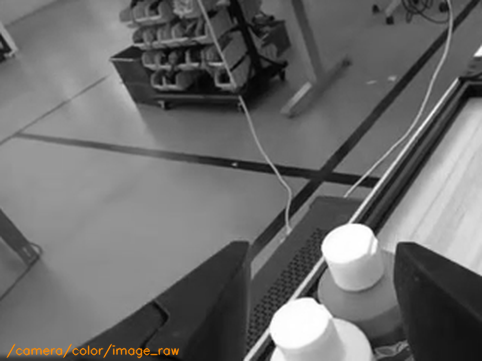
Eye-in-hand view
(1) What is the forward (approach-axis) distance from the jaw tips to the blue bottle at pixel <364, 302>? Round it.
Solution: 11 centimetres.
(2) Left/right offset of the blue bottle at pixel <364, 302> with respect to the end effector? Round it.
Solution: Right 3 centimetres.
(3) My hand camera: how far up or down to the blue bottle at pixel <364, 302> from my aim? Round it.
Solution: Down 8 centimetres.
